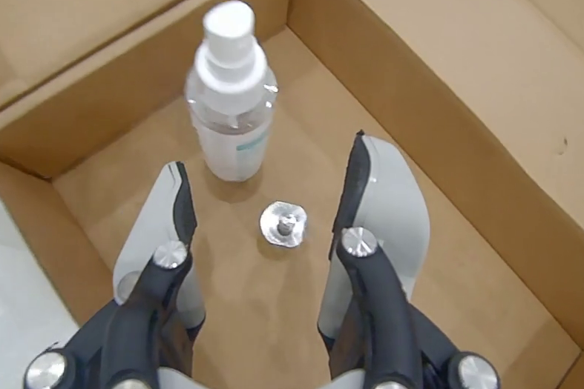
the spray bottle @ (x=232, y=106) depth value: 14.0 cm.
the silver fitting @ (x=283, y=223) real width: 2.5 cm.
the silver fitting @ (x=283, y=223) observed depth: 18.5 cm.
